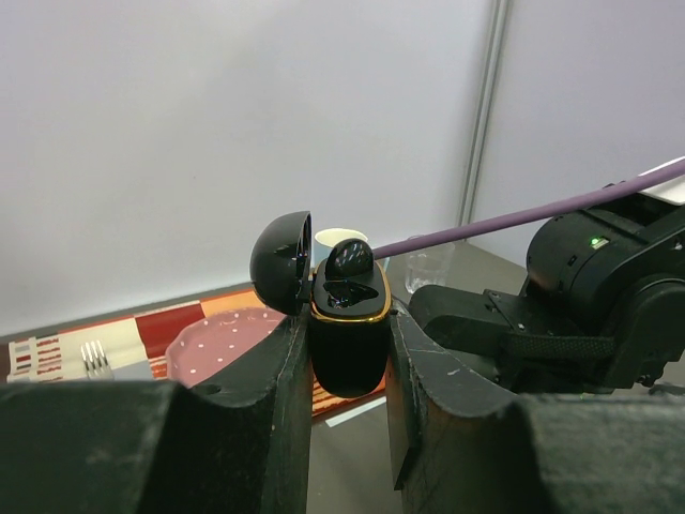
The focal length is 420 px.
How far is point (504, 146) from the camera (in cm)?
93.9
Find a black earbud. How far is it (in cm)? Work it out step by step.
Location: (350, 259)
Edges: (328, 259), (373, 259)
Size in pixels = 373 - 328 = 45 px
Real size ≈ 1.4 cm
Distance = focal length * real size / size in pixels = 420 * 1.4 / 45 = 13.1 cm
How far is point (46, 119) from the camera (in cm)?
52.9
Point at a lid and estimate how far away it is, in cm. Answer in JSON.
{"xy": [279, 261], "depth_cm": 10.5}
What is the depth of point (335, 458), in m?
0.412
